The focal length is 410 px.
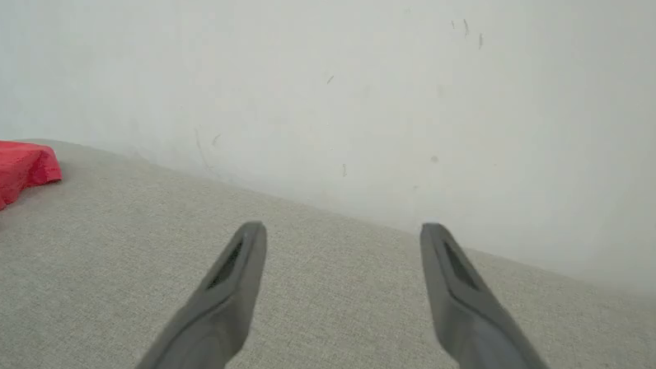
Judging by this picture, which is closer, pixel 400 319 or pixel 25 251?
pixel 400 319

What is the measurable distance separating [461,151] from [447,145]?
0.019 m

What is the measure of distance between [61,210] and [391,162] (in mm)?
394

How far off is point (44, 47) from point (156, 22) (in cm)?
29.8

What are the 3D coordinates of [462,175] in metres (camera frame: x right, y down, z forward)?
(0.175, -0.013, 0.522)

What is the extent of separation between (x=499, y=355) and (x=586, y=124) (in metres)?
0.457

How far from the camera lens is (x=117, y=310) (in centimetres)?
30.5

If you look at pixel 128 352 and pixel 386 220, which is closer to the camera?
pixel 128 352

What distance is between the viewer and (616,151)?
43.3 cm

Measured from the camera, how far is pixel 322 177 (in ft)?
2.038

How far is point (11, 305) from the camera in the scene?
1.004 feet

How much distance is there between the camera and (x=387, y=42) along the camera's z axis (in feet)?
1.643

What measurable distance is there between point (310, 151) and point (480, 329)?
0.544 metres

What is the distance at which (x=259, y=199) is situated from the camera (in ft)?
1.635

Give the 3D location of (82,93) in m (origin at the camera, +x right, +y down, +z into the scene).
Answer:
(-0.458, -0.170, 0.788)

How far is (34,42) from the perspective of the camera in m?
0.789

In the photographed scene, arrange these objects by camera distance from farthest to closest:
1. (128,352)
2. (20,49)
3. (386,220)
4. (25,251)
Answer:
(20,49)
(386,220)
(25,251)
(128,352)

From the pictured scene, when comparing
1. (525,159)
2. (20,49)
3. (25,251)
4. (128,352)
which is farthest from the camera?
(20,49)

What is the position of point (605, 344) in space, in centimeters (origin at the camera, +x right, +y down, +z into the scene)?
(21.9, 12.6, 29.8)

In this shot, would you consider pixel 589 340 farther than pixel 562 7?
No

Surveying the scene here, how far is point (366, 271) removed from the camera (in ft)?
1.196

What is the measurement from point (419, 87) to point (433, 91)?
1.7cm

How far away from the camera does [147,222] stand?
425 millimetres
